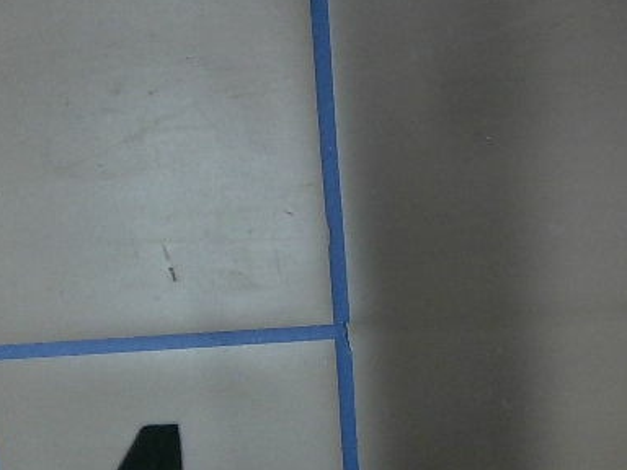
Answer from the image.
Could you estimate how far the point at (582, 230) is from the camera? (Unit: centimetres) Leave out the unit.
45.7
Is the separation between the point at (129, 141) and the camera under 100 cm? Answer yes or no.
Yes.
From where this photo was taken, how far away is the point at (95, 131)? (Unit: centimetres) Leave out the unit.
45.5
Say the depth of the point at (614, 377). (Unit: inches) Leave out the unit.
19.0
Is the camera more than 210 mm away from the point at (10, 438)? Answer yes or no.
Yes.
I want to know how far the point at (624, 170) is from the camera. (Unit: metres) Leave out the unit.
0.444
